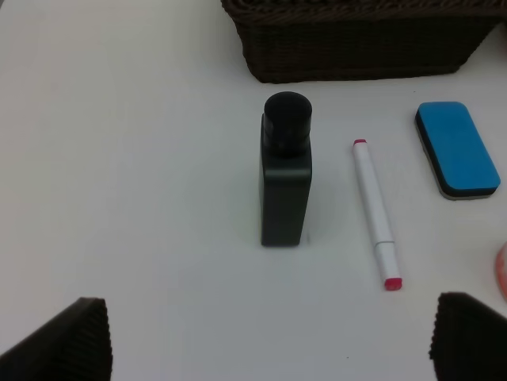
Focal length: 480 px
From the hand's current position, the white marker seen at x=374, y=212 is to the right.
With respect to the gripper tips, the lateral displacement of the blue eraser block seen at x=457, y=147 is 18.9 cm to the right.
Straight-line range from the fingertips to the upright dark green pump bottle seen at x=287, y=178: 21.3 cm.
